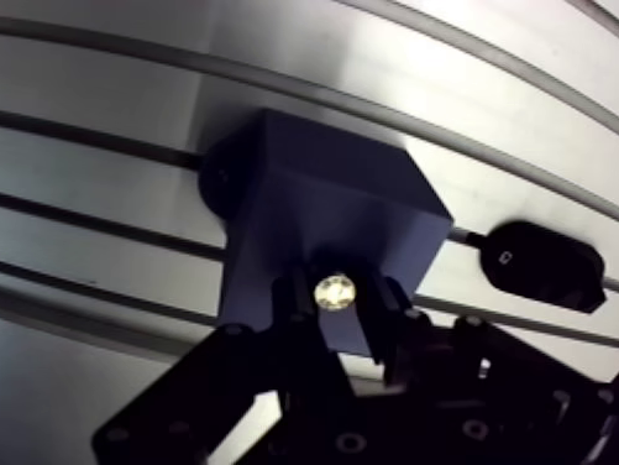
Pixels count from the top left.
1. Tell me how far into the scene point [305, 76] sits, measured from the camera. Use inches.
8 inches
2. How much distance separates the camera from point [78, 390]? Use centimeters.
29 centimeters
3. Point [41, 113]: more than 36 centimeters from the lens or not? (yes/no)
no
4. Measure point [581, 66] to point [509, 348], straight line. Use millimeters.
177 millimeters
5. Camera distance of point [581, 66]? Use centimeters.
22 centimeters
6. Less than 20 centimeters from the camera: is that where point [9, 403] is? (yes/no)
no
